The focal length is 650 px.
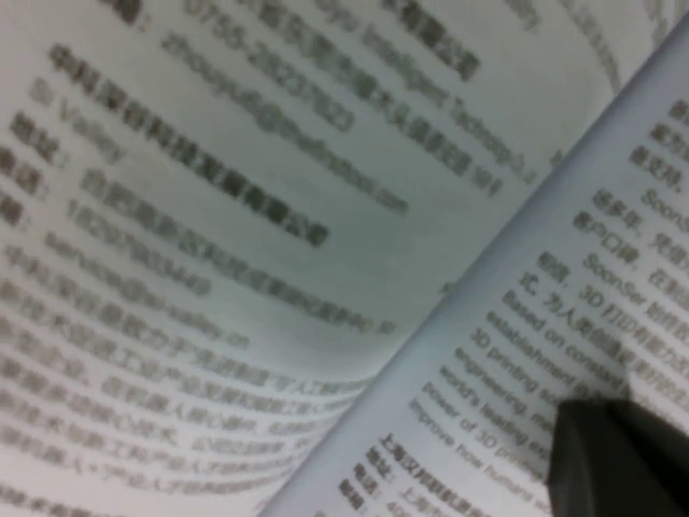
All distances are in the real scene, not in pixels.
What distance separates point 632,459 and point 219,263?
2.55 inches

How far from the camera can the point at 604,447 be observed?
0.316 feet

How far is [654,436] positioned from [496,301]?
0.110 ft

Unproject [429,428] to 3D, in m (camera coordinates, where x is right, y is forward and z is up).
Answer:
(0.016, 0.125, -0.030)

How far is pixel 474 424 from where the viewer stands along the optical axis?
0.12 meters

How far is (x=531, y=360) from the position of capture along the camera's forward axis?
0.12 metres

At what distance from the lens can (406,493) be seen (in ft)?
0.42

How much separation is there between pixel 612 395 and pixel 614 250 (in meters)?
0.03

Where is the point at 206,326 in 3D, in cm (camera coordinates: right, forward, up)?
(-2.1, 9.8, -0.8)

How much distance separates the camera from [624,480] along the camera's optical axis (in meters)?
0.09

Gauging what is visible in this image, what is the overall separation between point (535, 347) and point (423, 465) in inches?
1.24

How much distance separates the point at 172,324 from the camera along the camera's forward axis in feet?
0.32

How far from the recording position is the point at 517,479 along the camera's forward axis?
12.1 centimetres

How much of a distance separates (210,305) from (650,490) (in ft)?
0.21

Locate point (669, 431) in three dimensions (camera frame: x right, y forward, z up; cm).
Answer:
(5.0, 10.1, -2.4)

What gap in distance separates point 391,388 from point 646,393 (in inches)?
1.77

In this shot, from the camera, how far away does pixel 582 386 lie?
0.381 ft

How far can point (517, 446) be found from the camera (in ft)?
0.39

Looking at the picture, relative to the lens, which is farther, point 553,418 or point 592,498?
point 553,418

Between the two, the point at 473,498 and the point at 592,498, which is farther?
the point at 473,498
